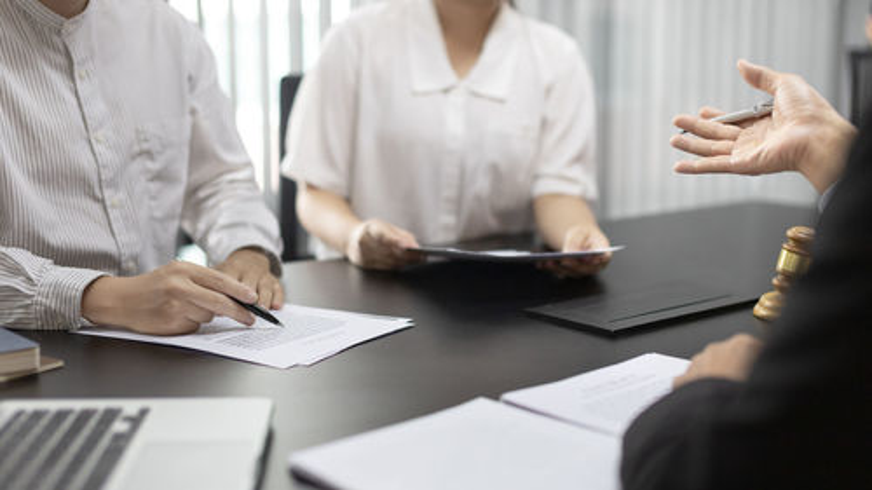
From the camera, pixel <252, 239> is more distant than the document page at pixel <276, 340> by 0.27 m.
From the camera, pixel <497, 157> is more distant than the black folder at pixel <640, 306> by 0.56 m.
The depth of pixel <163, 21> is 1.51 m.
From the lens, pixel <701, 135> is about 1.33 m away.
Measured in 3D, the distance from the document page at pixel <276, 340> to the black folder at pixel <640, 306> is 0.38 m.
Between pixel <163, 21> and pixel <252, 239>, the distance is 0.28 m.
